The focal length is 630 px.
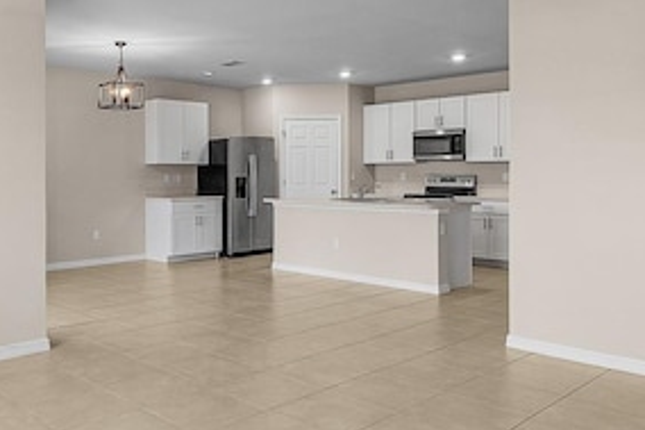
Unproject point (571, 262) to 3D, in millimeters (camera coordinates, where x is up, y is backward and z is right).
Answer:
(-300, -4469, 1554)

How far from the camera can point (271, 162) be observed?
31.1ft

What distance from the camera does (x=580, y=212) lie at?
4.42 m

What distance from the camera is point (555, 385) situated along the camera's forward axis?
3963 mm

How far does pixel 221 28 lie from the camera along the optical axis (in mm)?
5828

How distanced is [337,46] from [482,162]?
9.92 feet

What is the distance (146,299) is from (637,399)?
4.04m

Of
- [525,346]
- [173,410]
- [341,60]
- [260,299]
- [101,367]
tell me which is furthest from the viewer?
[341,60]

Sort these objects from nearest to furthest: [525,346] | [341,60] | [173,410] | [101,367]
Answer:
[173,410]
[101,367]
[525,346]
[341,60]

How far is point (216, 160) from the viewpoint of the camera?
30.1 feet

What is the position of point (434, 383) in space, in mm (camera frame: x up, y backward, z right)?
(-971, -3885, 610)

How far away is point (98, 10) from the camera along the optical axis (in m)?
4.93

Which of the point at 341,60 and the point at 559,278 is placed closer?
the point at 559,278

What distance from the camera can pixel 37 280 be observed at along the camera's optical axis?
13.3 feet

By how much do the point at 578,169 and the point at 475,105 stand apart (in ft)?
14.5

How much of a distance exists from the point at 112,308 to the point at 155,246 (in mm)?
3186

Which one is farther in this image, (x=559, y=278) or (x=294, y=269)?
(x=294, y=269)

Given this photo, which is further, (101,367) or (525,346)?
(525,346)

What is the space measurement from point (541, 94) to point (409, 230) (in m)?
2.65

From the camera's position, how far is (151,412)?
10.4ft

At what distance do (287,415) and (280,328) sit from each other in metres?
1.79

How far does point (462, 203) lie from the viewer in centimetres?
720

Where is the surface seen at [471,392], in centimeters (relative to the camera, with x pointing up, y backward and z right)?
(-98, -376, 78)
